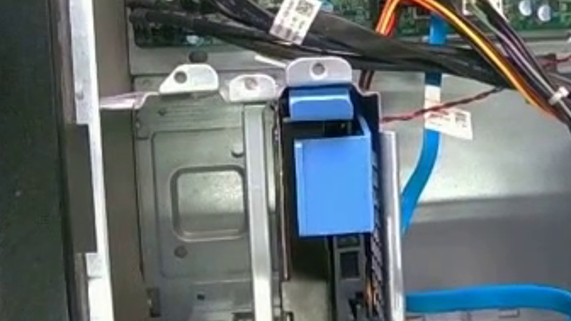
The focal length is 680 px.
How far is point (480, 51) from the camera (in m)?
0.28
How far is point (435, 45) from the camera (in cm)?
28.1
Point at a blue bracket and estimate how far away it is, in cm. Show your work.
Location: (333, 165)
Opposite edges: (326, 85), (340, 236)
Size in pixels = sqrt((340 - 326)^2 + (236 - 85)^2) = 152 px
True size ≈ 4.1 cm
Distance = focal length * true size / size in pixels = 680 * 4.1 / 152 = 18.3 cm
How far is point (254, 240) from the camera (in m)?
0.18
